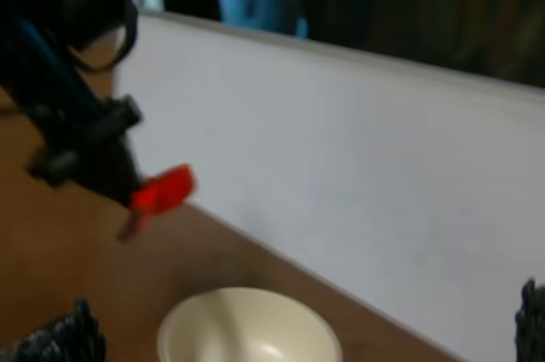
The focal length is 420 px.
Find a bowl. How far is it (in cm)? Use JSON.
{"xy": [249, 345], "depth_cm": 46.2}
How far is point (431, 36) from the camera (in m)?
0.823
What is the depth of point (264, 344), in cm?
46.2
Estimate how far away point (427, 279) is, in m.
0.606
